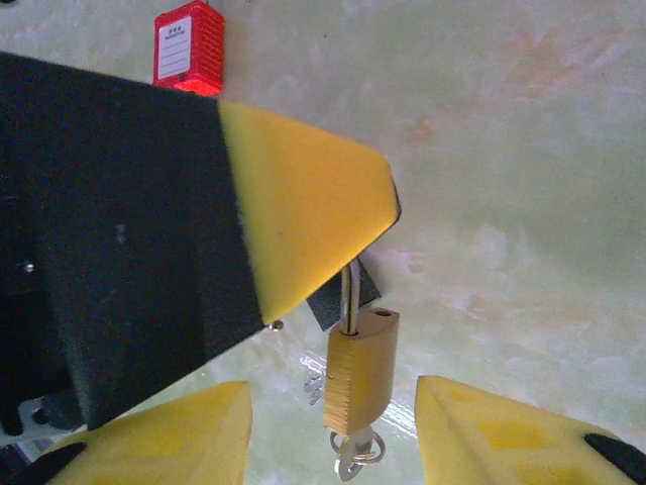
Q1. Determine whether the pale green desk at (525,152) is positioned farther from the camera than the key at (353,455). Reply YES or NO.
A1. YES.

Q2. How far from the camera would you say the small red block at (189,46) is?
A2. Around 21.4 cm.

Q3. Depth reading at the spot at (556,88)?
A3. I'd estimate 14.6 cm.

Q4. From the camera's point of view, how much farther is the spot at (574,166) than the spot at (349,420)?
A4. Around 5.2 cm deeper.

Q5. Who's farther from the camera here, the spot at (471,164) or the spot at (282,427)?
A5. The spot at (282,427) lies farther out.

